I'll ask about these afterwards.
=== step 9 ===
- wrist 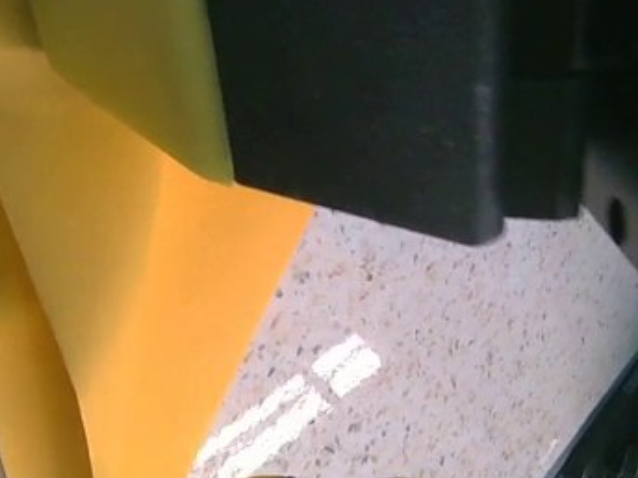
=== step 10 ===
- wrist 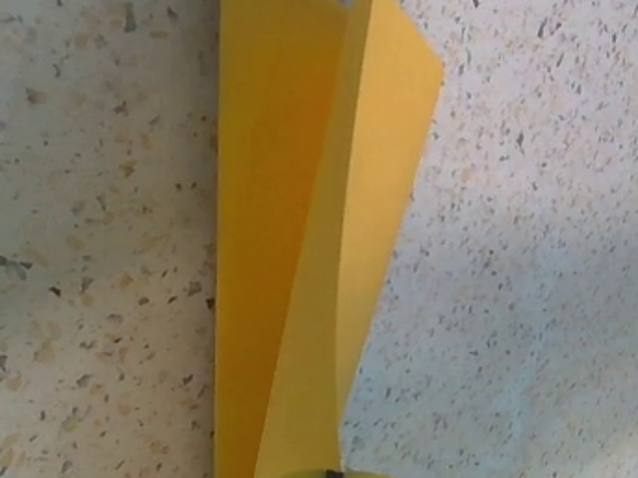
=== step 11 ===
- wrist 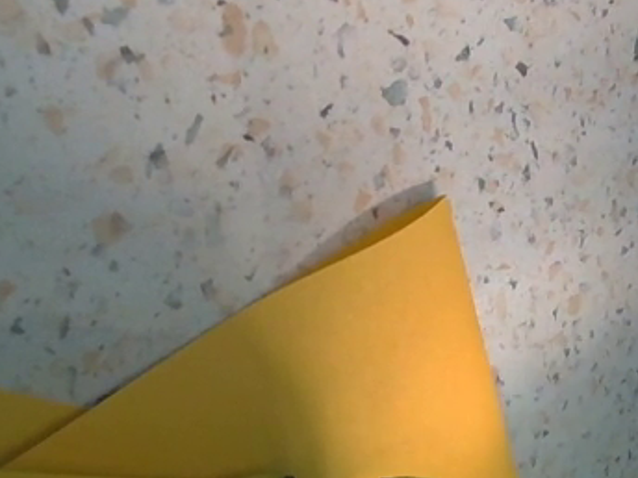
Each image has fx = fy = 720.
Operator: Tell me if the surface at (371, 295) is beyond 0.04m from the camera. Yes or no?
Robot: yes
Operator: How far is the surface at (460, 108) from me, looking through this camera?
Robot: 0.106m
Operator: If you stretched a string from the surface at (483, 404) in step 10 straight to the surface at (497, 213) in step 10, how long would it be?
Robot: 0.070m
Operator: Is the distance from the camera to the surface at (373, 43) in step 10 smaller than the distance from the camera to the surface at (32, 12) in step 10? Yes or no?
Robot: no
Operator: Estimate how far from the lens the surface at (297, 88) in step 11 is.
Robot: 0.088m
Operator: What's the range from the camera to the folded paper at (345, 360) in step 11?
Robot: 0.097m
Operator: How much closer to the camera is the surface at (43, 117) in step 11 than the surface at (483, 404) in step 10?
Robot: 0.175m
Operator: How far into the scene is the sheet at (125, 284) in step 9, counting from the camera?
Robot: 0.131m
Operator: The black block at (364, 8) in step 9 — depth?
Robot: 0.077m
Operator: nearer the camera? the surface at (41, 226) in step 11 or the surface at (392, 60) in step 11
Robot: the surface at (41, 226) in step 11
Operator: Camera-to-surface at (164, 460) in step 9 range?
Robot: 0.150m
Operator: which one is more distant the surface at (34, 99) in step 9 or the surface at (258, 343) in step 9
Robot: the surface at (258, 343) in step 9
